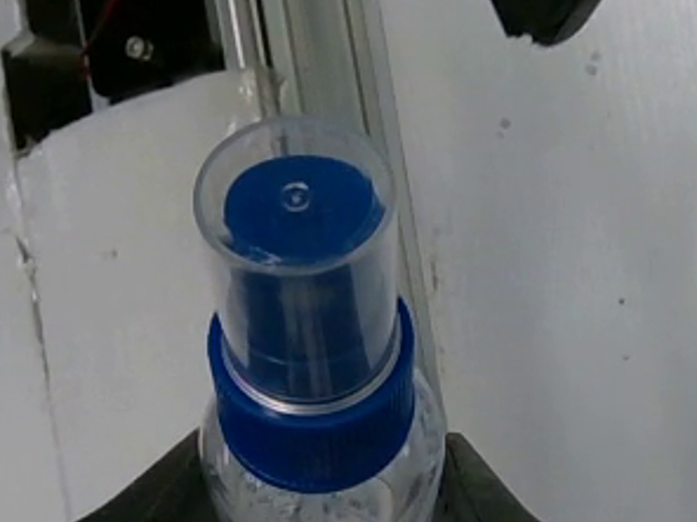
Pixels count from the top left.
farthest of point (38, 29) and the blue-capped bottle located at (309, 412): point (38, 29)
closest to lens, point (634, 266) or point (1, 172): point (634, 266)
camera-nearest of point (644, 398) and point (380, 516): point (380, 516)
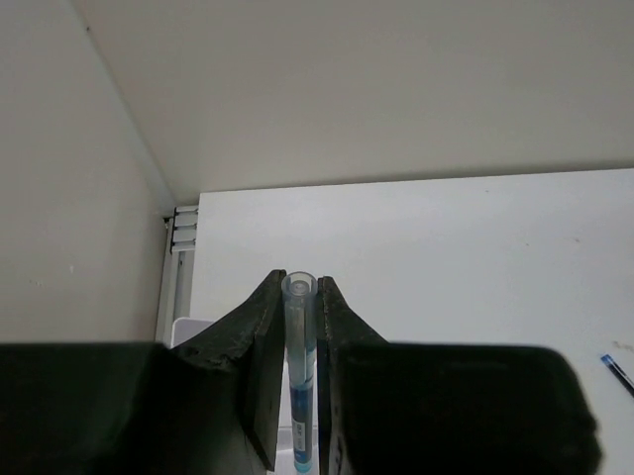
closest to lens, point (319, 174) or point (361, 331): point (361, 331)
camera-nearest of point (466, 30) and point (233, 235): point (466, 30)
